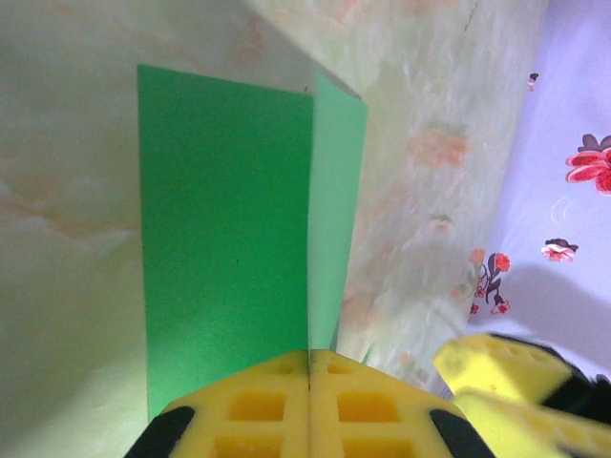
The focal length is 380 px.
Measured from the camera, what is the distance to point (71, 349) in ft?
0.256

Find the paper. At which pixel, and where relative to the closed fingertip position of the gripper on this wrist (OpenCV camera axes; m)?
(229, 210), offset (-0.023, -0.035, 0.011)

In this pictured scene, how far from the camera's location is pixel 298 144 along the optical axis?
0.124 m

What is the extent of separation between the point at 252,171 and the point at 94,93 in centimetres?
4.7

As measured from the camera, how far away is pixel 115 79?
73 millimetres

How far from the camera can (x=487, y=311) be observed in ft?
2.104

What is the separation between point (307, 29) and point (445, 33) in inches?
5.43

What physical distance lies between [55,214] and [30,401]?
3.8 centimetres

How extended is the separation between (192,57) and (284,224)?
2.37 inches

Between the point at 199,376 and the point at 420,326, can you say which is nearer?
the point at 199,376

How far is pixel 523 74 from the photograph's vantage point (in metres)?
0.487

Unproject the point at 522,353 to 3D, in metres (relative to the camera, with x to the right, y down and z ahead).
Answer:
(0.112, 0.064, 0.191)

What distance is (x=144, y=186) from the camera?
3.28 inches

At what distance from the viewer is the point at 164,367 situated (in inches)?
3.95

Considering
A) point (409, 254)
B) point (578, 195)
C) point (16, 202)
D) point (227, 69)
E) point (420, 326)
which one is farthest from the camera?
point (578, 195)

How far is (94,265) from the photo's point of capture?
3.07 inches

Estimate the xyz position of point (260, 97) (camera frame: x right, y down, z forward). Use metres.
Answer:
(-0.013, -0.037, 0.105)

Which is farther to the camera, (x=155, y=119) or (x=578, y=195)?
(x=578, y=195)
